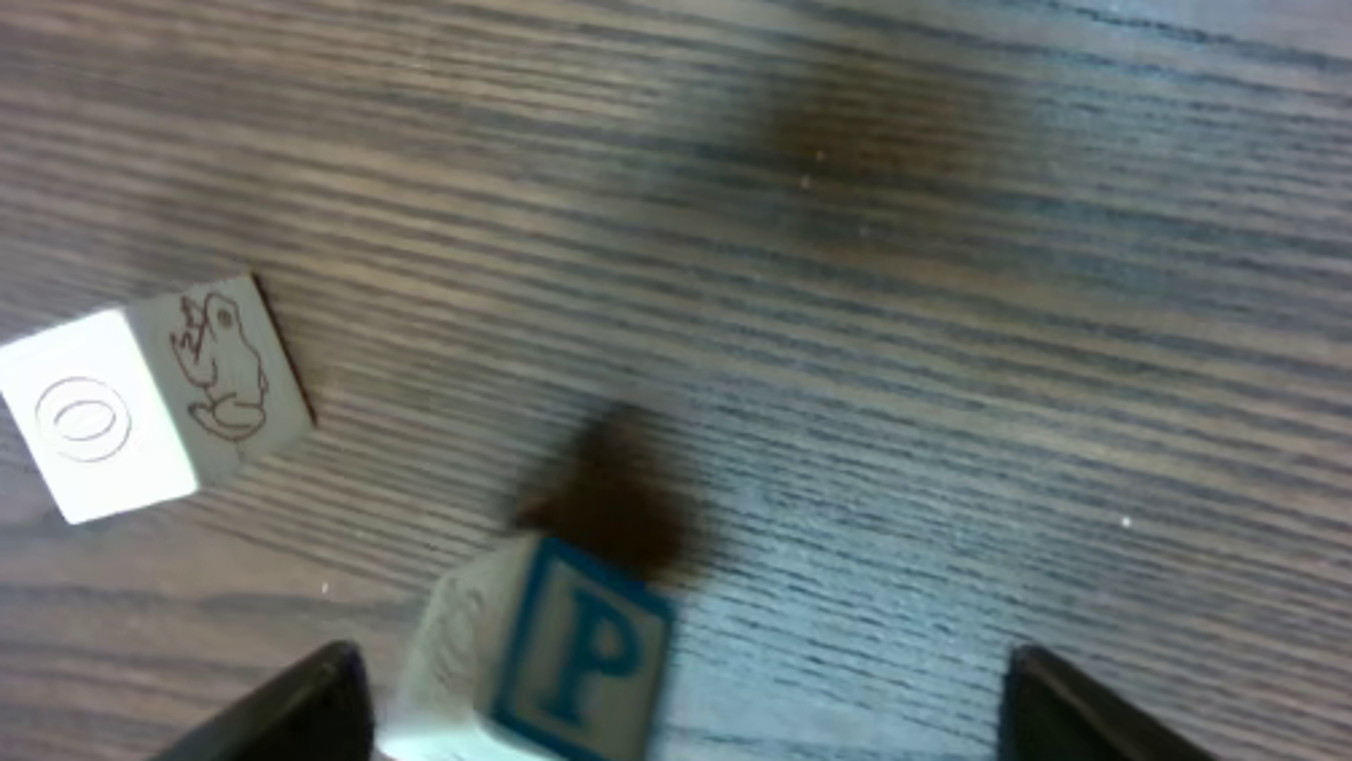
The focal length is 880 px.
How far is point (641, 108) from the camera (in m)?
0.13
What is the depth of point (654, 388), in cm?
14.1
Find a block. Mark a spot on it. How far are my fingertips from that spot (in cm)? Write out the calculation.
Where the fingertips would meet: at (678, 693), depth ≈ 9.5 cm
Block: at (154, 399), depth ≈ 13.0 cm
Forward = object depth - fingertip depth = 13.0 - 9.5 = 3.5 cm
Right of the fingertips ≈ -7.9 cm
Down from the fingertips ≈ -3.1 cm
Total distance = √(forward² + right² + down²) = √(3.5² + (-7.9)² + (-3.1)²) = 9.2 cm
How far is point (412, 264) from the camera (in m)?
0.14
